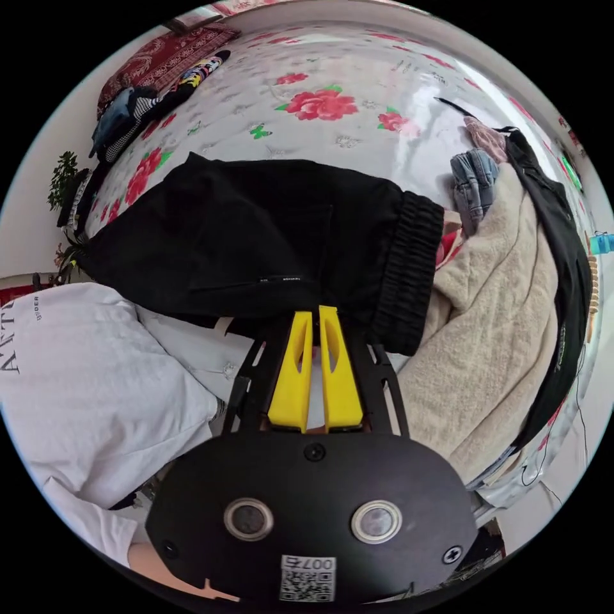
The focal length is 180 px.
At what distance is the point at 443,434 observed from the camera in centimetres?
16.0

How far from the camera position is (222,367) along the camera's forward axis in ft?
0.892

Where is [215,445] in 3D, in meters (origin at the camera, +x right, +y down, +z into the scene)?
(-0.029, 0.043, 0.043)

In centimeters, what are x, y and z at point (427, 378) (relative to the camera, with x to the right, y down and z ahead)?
(15.1, 8.4, 18.7)

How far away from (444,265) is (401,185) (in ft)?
0.438

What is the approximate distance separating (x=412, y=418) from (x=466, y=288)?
0.178 meters

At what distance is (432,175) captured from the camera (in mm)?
193

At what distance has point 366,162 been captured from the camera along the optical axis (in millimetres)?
210

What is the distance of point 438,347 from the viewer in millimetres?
183

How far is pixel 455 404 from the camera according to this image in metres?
0.163

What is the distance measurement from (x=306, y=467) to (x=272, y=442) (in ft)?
0.042

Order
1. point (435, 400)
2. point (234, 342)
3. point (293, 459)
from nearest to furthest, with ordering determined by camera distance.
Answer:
point (293, 459), point (435, 400), point (234, 342)

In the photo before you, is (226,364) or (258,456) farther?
(226,364)

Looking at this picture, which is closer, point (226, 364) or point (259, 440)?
point (259, 440)

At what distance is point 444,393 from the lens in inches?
6.80

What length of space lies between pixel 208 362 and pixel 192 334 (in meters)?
0.057

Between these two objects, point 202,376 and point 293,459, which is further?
point 202,376

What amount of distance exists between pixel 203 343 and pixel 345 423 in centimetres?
29.5

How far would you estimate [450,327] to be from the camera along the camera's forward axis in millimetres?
176

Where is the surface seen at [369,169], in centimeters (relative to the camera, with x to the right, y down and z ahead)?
(9.3, -21.4, 21.0)

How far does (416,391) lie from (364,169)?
12.70 inches

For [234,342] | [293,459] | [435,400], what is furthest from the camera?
[234,342]

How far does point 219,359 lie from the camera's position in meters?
0.272
